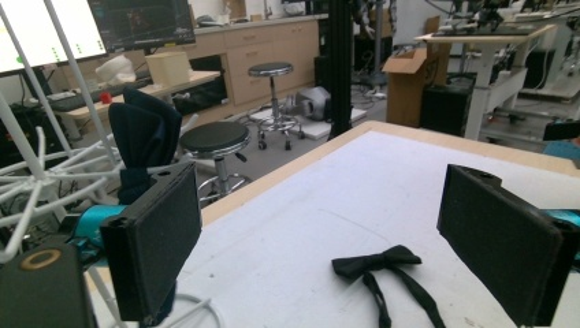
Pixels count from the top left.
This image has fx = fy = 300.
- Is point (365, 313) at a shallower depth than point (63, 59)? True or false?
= true
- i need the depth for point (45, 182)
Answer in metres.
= 0.179
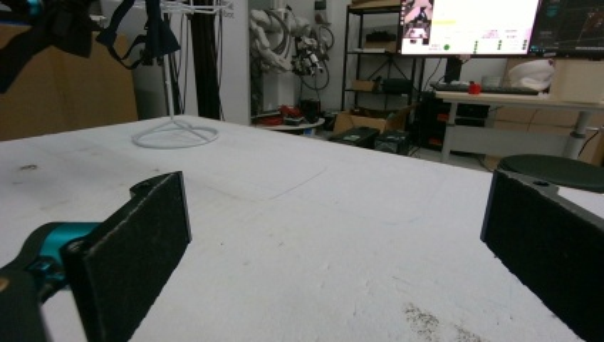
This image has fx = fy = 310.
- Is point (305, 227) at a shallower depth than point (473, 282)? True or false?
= false
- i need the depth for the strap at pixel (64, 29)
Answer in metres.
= 0.253
